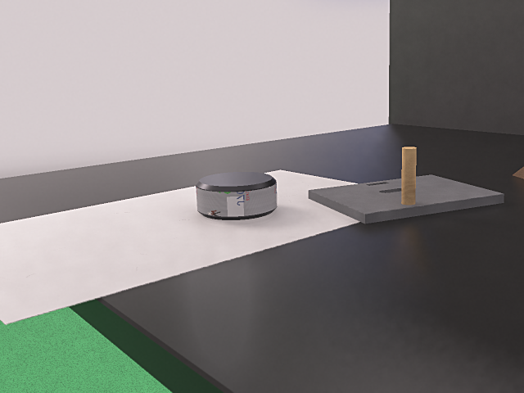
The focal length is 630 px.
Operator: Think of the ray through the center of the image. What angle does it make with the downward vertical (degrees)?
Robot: about 77°
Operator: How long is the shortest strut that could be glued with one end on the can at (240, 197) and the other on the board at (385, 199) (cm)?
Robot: about 4.8 centimetres
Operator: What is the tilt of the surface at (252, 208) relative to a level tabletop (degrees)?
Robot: about 90°
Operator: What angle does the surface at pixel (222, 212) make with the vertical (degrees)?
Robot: about 1°
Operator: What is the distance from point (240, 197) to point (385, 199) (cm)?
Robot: about 15.3 centimetres
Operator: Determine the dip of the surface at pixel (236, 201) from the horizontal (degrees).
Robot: about 90°
